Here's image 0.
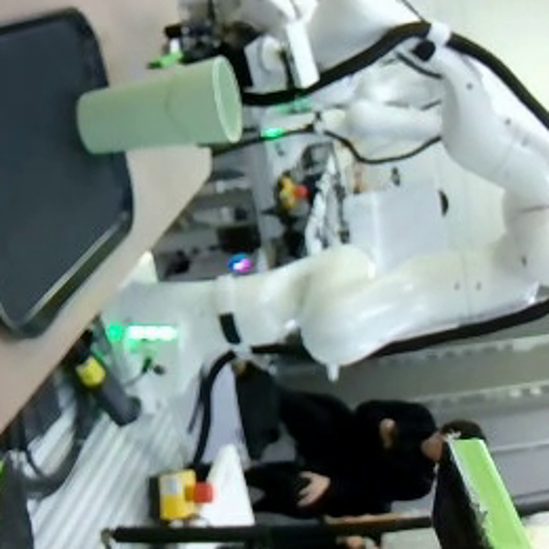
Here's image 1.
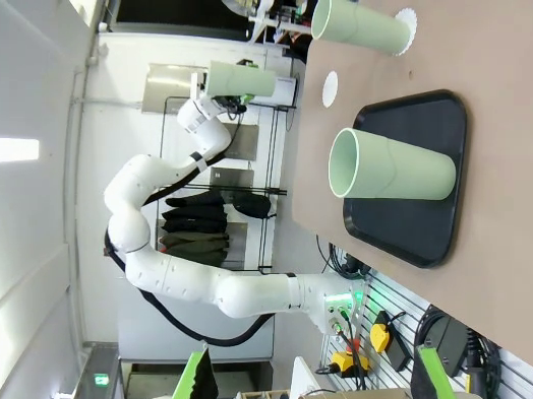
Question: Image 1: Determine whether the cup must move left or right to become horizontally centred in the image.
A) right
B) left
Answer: B

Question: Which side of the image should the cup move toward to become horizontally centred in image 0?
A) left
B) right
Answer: B

